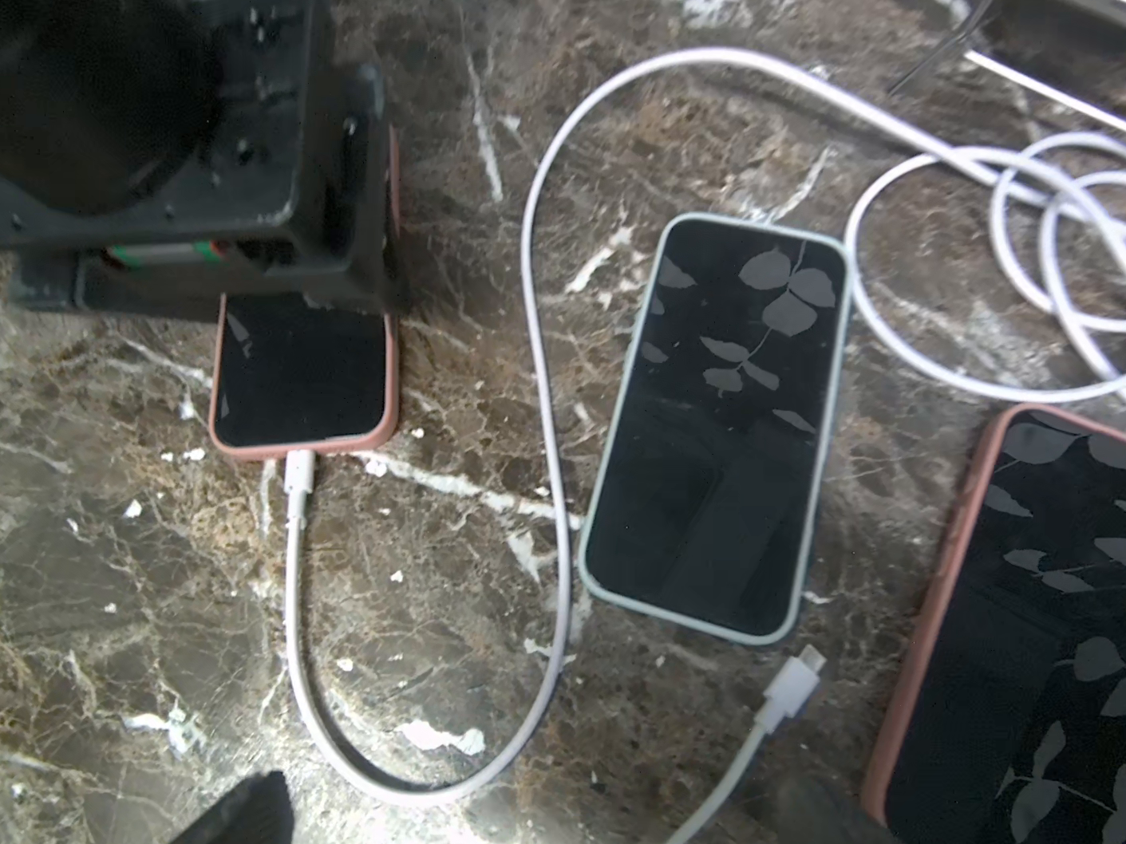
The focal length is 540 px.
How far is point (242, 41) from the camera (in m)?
0.12
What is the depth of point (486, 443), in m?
0.21
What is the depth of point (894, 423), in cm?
19.3
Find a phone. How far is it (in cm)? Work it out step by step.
Location: (697, 529)
Edge pixels: (679, 623), (763, 225)
Apparent size = sqrt((763 - 679)^2 + (623 - 225)^2) = 407 px
Real size: about 14.6 cm
Distance from the camera = focal length * real size / apparent size = 540 * 14.6 / 407 = 19.4 cm
